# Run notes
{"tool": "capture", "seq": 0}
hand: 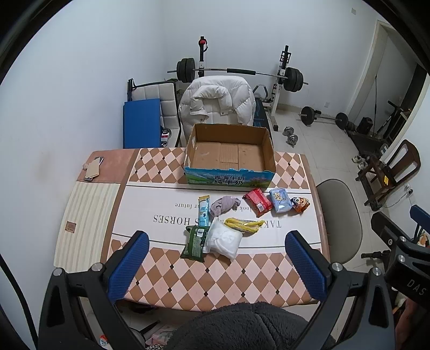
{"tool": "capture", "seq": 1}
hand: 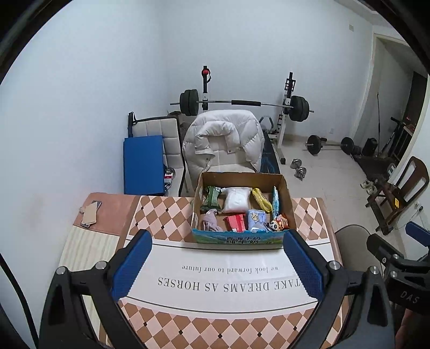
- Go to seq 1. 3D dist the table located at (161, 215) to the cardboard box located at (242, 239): 33.9 cm.
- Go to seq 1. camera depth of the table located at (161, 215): 64.4 cm.
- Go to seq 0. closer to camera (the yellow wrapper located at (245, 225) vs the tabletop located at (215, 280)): The tabletop.
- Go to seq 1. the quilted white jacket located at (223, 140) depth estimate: 116.0 cm.
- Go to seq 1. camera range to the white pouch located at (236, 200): 61.5 cm.
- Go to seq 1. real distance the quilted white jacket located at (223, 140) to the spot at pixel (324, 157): 188.4 cm.
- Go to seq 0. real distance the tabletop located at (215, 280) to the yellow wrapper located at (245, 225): 20.3 cm.
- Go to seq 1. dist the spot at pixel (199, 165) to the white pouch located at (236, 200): 68.3 cm.
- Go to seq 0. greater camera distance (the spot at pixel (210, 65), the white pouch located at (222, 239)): The spot at pixel (210, 65).
